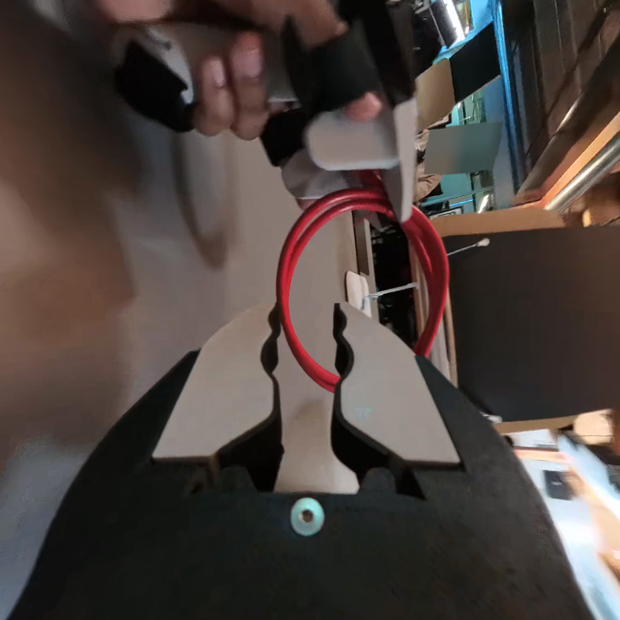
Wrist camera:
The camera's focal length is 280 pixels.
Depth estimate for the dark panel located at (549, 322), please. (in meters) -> 0.435 meters.
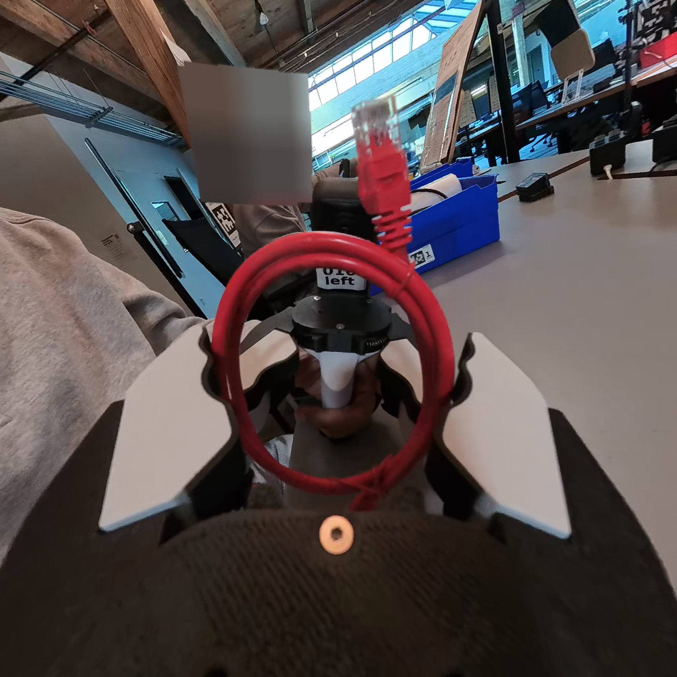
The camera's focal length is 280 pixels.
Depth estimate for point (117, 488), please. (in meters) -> 0.060 meters.
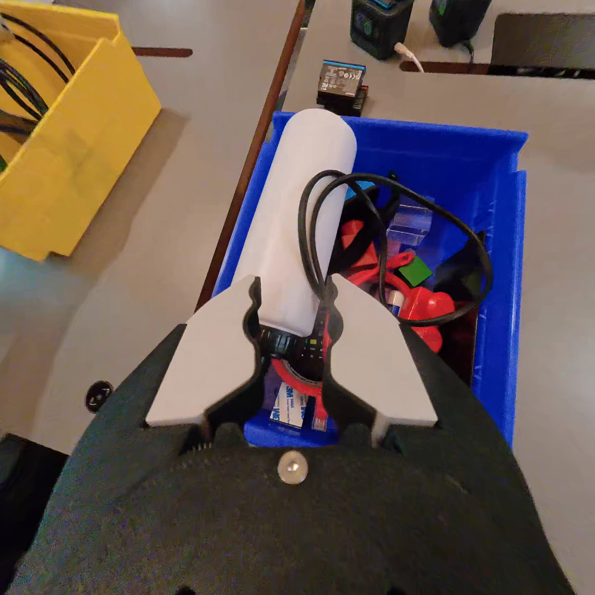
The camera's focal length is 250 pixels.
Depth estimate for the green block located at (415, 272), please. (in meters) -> 0.257 meters.
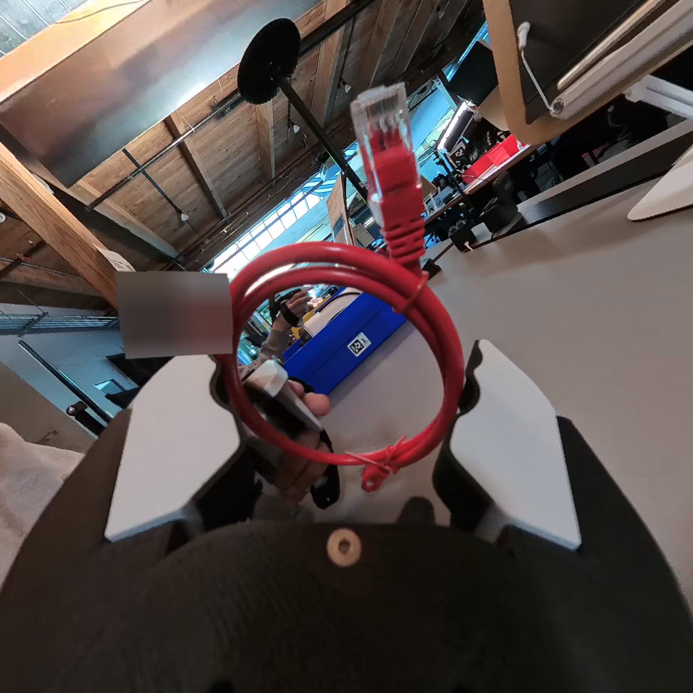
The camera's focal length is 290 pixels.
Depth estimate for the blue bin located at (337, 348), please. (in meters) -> 0.551 meters.
